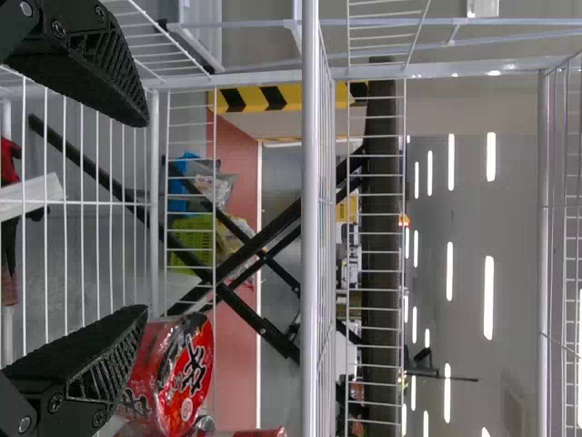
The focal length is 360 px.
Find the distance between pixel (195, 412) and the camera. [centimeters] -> About 44.5 centimeters from the camera.
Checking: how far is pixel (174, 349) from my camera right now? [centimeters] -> Estimated at 39.4 centimeters.
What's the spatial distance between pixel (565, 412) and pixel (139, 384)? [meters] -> I'd say 0.522 meters.
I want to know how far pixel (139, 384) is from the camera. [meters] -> Its depth is about 0.372 meters.
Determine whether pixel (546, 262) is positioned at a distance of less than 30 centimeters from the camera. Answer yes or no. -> no
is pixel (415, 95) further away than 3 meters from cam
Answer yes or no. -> no
